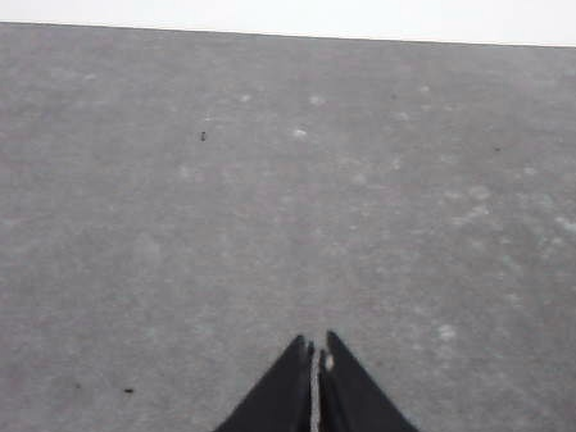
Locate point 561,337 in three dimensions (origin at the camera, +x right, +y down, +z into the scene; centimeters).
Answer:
(13.8, 6.2, 29.0)

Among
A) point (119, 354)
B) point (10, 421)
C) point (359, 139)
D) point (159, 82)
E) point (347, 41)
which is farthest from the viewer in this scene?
point (347, 41)

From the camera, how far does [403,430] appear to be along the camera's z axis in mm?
86

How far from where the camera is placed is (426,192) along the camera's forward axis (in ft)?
1.336

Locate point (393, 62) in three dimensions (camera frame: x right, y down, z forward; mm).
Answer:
(117, -172, 645)

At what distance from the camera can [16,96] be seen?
520mm

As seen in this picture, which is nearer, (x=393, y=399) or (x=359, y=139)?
(x=393, y=399)

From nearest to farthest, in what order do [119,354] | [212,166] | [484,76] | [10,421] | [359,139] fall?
[10,421] → [119,354] → [212,166] → [359,139] → [484,76]

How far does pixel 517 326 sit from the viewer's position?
11.66 inches

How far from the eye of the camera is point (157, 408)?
0.249 metres

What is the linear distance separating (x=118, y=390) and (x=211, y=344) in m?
0.046

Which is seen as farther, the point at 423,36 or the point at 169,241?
the point at 423,36

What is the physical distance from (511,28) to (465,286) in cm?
51.1

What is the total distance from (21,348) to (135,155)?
193 mm

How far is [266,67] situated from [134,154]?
0.227 metres

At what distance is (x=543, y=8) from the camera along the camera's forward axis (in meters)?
0.701

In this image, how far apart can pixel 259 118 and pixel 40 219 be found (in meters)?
0.208

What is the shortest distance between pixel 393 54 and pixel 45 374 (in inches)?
20.91

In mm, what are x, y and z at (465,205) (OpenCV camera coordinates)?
(121, -7, 394)

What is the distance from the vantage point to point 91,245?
1.125 ft

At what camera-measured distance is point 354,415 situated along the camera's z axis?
90 mm

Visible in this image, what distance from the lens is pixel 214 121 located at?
495 millimetres

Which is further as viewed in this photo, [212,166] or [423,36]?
[423,36]
